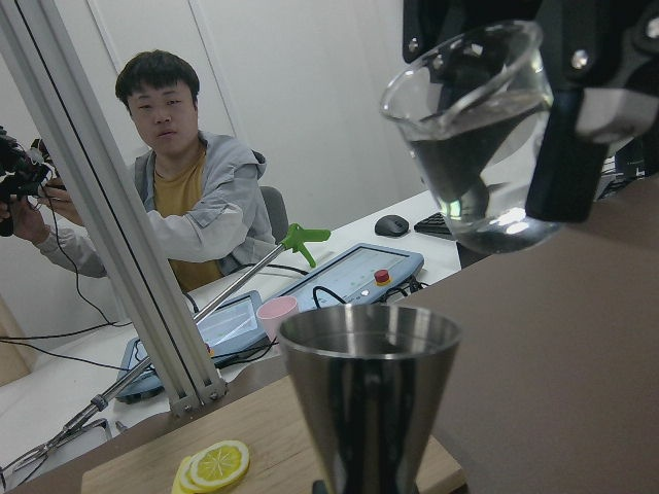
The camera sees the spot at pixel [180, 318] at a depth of 56.2 cm.
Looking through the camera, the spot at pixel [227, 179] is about 123.2 cm away.
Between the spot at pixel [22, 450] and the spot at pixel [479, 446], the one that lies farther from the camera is the spot at pixel [22, 450].
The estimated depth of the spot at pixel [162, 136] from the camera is 119.8 cm.
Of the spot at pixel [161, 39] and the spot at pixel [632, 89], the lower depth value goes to the spot at pixel [632, 89].
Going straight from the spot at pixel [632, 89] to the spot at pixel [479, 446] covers 36.7 cm.
